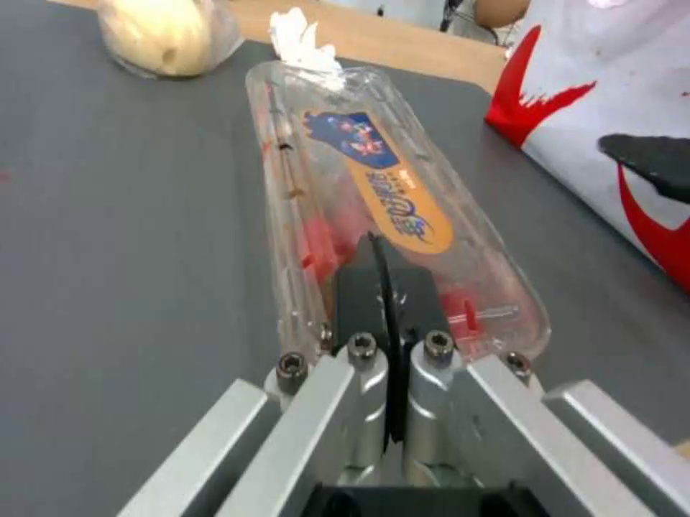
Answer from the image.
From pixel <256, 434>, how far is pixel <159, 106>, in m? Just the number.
0.233

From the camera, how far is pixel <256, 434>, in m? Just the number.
0.078

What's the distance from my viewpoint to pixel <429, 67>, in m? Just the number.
0.503

